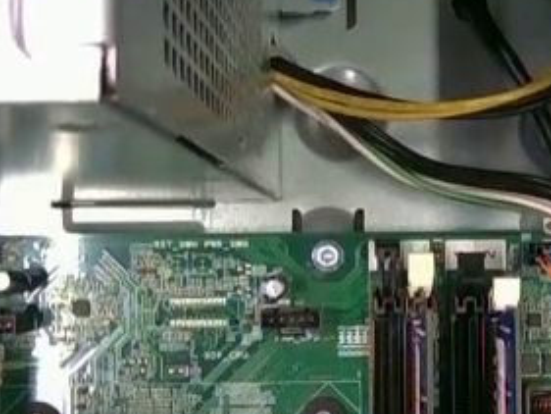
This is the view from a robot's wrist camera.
- Distance of the surface at <132, 34> from camera < 3 cm?
- No
- I want to know how far the green motherboard at <199, 320> is from the camera. (Unit: cm)
- The green motherboard at <199, 320> sits 21.1 cm from the camera.
- distance camera the surface at <138, 289>
(Unit: cm)
- The image puts the surface at <138, 289> at a depth of 21.3 cm.
